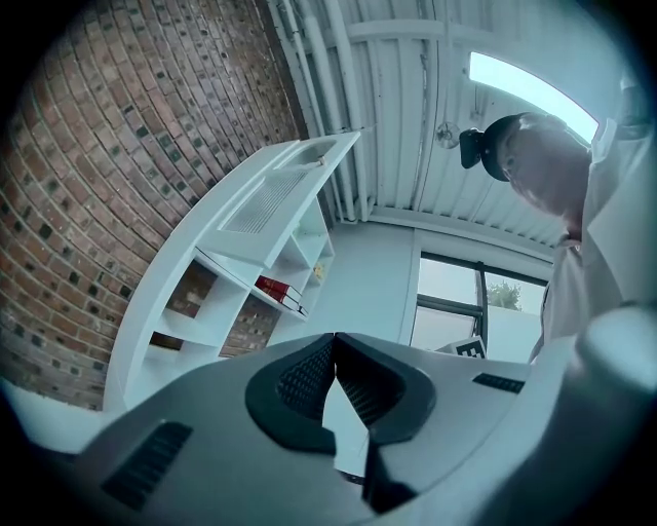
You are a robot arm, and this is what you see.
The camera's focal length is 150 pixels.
**Question:** From the camera's point of view, which is nearer: the point at (349,157) or the point at (331,227)?
**Answer:** The point at (349,157).

**Question:** How much is the distance from the point at (349,157) to the point at (430,268), in m?
**Answer:** Around 1.68 m.

**Question:** Am I right that the point at (378,269) is closer to the camera than the point at (430,268), or not? (Y/N)
**Answer:** Y.

**Question:** Camera-to-point at (402,133) range, in m?
**Answer:** Around 1.14 m.

